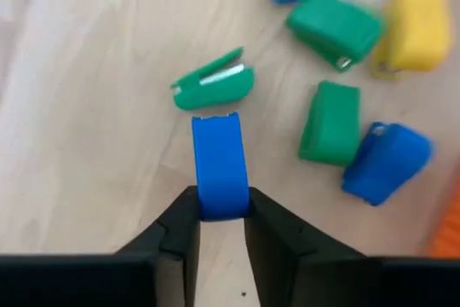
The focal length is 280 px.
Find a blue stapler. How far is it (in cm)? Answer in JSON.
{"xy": [395, 150], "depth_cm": 11.9}
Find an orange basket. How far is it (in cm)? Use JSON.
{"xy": [451, 242], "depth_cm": 13.4}
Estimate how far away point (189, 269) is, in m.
0.07
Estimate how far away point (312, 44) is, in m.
0.13
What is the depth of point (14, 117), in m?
0.15
